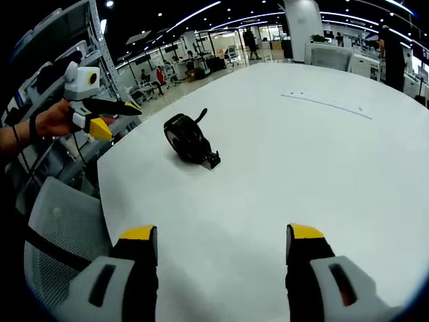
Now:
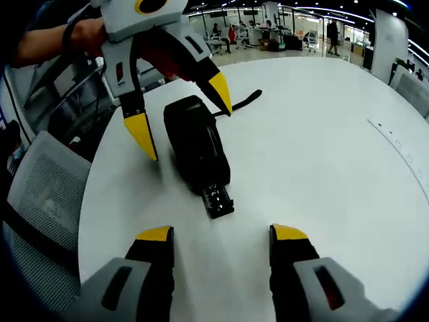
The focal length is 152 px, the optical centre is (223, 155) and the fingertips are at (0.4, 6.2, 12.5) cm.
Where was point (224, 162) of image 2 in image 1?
[207, 144]
